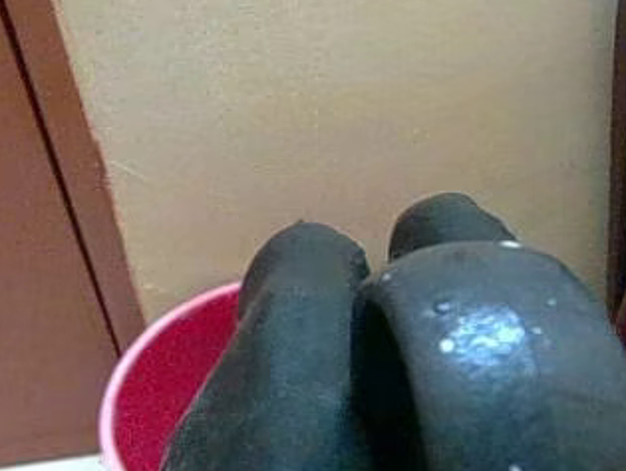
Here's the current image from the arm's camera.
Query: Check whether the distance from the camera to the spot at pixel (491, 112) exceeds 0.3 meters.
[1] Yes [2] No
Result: [1] Yes
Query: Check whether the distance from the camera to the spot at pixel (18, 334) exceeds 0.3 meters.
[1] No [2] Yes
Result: [2] Yes
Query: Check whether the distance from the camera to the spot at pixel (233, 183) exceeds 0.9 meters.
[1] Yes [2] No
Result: [2] No
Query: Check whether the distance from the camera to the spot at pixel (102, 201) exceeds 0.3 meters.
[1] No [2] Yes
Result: [2] Yes
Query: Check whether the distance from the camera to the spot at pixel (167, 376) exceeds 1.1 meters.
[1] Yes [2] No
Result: [2] No
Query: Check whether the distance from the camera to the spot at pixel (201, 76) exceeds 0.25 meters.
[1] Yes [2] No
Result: [1] Yes
